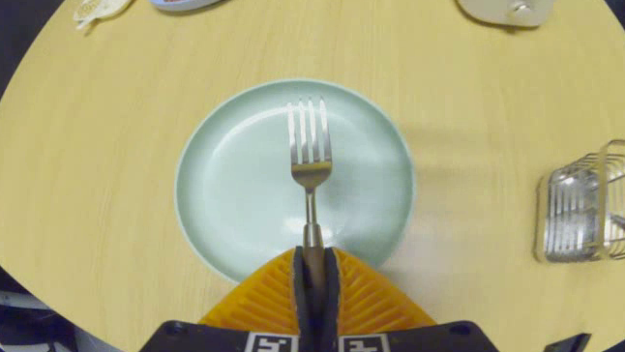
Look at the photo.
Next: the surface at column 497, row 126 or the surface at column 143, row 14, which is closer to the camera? Depth-wise, of the surface at column 497, row 126 and the surface at column 143, row 14, the nearer is the surface at column 497, row 126.
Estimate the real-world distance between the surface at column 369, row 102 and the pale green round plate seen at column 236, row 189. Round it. The segment joining the surface at column 369, row 102 and the pale green round plate seen at column 236, row 189 has a length of 15 centimeters.
